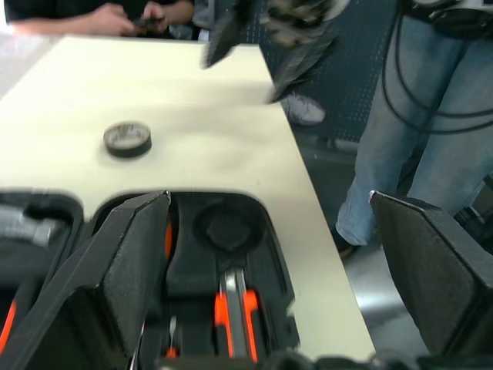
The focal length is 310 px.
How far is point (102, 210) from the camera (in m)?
0.235
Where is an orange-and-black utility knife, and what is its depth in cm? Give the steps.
Position in the image: (236, 319)
Endpoints: (215, 315), (258, 315)
Span in the image = 258 - 215 = 43 px
Real span: about 2.8 cm
Depth = focal length * real span / span in the image = 310 * 2.8 / 43 = 20.2 cm
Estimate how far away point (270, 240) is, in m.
0.236
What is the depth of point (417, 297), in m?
0.077
